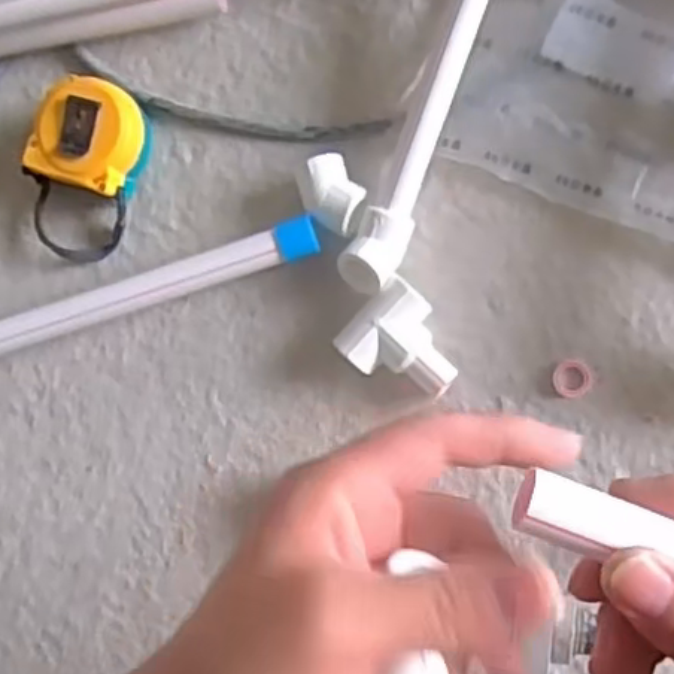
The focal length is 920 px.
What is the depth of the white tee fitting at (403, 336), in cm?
51.7
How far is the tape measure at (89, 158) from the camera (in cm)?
55.1
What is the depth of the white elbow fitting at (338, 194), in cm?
52.5
